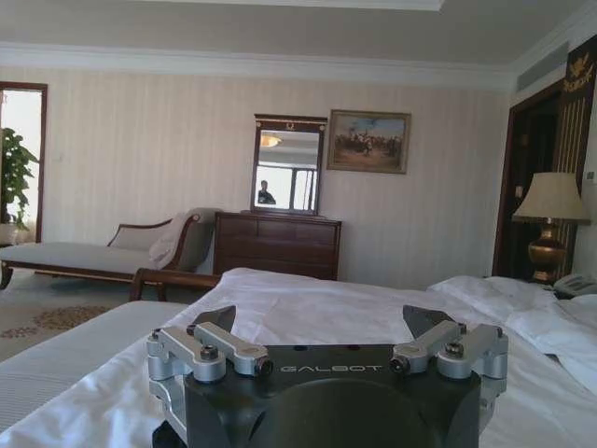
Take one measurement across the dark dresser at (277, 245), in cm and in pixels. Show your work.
Real size ≈ 115.5 cm
Opposite edges: (214, 242), (339, 248)
Size in the image = √((339 - 214)² + (248 - 242)²) = 125 px
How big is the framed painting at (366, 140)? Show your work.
Real size ≈ 78.9 cm
Opposite edges: (329, 139), (408, 143)
Size in the image = √((408 - 329)² + (143 - 139)²) = 79 px
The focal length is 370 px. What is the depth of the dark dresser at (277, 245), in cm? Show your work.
Distance from the camera = focal length × real size / size in the image = 370 × 115.5 / 125 = 341.9 cm
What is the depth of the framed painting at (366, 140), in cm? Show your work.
Distance from the camera = focal length × real size / size in the image = 370 × 78.9 / 79 = 369.5 cm
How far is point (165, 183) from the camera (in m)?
3.925
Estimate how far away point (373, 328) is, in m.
1.132
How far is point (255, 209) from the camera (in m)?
3.823
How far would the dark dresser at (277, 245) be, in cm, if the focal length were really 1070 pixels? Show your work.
Distance from the camera = focal length × real size / size in the image = 1070 × 115.5 / 125 = 988.7 cm
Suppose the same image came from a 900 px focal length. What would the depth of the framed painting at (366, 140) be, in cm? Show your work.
Distance from the camera = focal length × real size / size in the image = 900 × 78.9 / 79 = 898.9 cm
